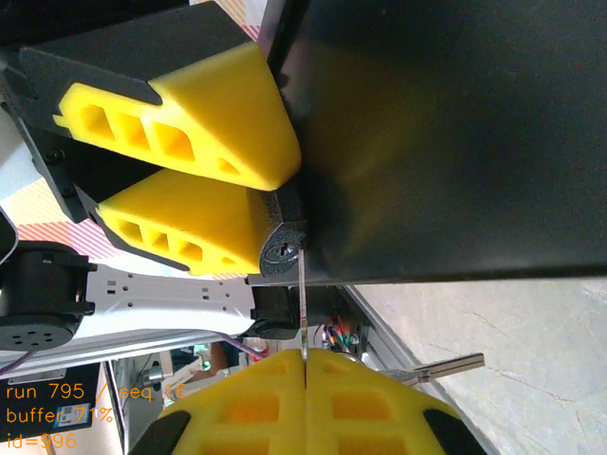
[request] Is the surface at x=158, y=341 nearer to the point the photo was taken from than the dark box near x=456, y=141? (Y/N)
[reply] N
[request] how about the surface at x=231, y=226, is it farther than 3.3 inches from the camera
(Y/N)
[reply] Y
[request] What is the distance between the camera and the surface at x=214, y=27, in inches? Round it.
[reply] The surface at x=214, y=27 lies at roughly 4 inches from the camera.
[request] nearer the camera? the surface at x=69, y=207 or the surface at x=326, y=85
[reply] Between the surface at x=69, y=207 and the surface at x=326, y=85, the lens is nearest to the surface at x=326, y=85.
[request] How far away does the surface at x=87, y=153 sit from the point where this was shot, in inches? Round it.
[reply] The surface at x=87, y=153 lies at roughly 5 inches from the camera.
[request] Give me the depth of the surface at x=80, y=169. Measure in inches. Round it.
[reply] The depth of the surface at x=80, y=169 is 5 inches.
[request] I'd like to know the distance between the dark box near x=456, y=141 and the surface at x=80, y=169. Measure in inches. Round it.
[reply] The 3D distance between the dark box near x=456, y=141 and the surface at x=80, y=169 comes to 5 inches.
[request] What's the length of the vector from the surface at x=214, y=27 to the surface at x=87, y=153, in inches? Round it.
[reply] From the surface at x=214, y=27 to the surface at x=87, y=153 it is 3 inches.
